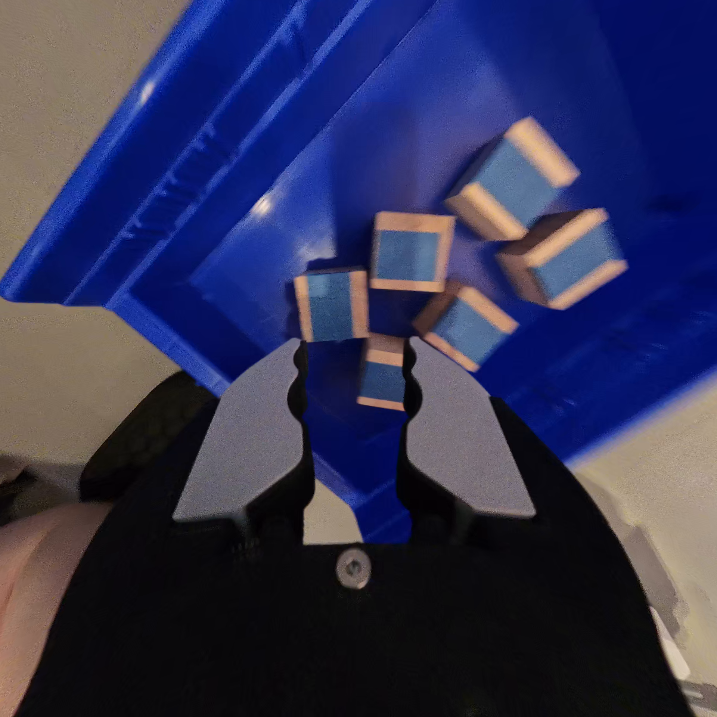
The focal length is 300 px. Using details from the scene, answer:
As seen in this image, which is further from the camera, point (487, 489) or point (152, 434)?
point (152, 434)

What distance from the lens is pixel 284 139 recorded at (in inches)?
5.95

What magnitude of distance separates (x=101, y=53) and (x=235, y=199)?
0.104 m

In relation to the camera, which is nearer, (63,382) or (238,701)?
(238,701)

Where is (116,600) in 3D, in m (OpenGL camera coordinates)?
(-0.040, -0.040, -0.050)

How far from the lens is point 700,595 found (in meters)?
0.393

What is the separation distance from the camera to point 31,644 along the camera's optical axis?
163 mm

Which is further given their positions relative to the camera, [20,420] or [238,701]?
[20,420]

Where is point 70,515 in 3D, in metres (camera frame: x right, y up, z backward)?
(-0.210, -0.114, -0.220)

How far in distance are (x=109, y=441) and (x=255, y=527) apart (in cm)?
23.8

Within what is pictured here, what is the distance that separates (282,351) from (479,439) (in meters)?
0.077

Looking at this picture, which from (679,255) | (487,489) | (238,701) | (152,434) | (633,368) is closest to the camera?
(238,701)

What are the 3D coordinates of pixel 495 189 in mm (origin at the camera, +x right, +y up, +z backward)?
(69, 85, -151)

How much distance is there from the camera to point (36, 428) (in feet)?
0.797

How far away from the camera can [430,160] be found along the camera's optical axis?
17.8cm

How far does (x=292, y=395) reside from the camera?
0.098 m

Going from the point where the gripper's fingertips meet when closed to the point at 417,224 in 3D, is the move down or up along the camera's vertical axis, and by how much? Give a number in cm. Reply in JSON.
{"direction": "up", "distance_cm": 6.3}

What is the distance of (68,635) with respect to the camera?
0.151ft

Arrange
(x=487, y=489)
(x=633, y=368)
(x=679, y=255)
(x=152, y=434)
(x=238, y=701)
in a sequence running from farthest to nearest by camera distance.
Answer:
(x=152, y=434) → (x=679, y=255) → (x=633, y=368) → (x=487, y=489) → (x=238, y=701)

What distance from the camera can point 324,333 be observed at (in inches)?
6.98

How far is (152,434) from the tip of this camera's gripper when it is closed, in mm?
183

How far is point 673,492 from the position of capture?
285 millimetres

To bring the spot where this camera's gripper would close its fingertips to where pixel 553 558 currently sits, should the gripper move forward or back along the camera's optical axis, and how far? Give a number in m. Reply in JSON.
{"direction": "back", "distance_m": 0.090}

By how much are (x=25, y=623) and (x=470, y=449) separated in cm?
26.2

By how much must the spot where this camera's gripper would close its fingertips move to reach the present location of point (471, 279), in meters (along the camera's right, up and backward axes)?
(0.078, 0.047, -0.060)

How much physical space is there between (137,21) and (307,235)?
0.430 ft

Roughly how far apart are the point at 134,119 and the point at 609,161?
23.9 cm
